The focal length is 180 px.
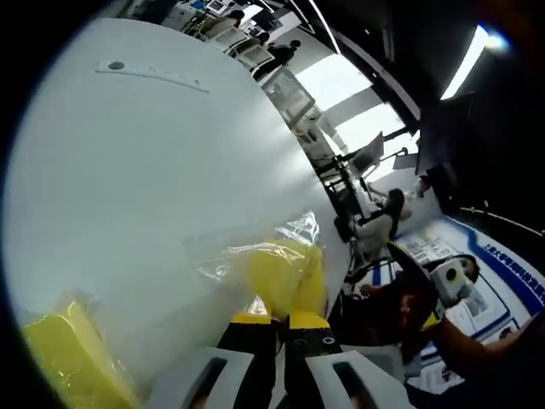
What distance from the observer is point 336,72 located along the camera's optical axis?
9.522ft

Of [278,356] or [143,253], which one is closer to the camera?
[143,253]

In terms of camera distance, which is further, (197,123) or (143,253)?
(197,123)

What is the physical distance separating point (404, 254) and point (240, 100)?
0.530 m

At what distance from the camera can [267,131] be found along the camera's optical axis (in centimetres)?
45.3

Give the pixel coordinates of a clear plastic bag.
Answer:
[284, 271]

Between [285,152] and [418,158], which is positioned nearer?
[285,152]

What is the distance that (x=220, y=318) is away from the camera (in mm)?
157

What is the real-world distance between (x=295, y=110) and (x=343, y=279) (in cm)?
117.7

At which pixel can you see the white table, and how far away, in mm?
(145, 187), 142 mm

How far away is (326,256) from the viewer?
43.3cm

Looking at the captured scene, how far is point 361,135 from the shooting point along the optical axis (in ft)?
10.120

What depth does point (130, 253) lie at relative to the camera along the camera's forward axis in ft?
0.364

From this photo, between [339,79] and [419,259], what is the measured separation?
3833 millimetres

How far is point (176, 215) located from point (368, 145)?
752 mm

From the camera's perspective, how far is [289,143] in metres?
0.555

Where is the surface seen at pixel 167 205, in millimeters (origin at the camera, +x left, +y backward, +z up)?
(118, -159, 14)

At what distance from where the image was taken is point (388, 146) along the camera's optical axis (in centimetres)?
268.2

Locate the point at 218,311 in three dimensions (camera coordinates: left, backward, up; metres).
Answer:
(0.064, -0.160, -0.094)
